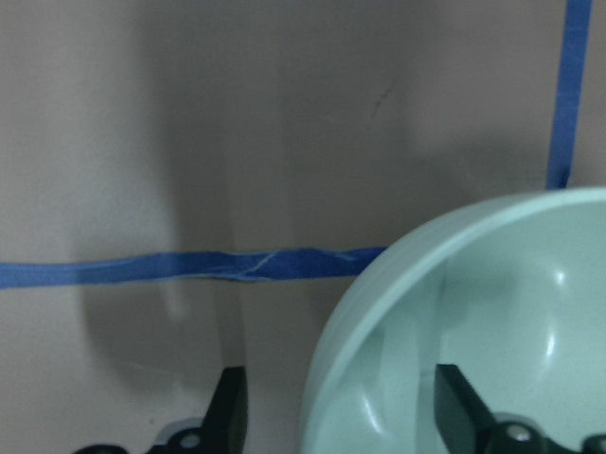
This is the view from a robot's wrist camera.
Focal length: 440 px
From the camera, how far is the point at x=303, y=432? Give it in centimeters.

14 centimeters.

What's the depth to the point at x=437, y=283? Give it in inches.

6 inches.

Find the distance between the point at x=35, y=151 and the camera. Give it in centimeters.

13 centimeters.

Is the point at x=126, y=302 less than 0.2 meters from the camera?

Yes.

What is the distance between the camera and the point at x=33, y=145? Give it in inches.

5 inches.

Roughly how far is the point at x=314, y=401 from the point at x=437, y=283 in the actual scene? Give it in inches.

2 inches.

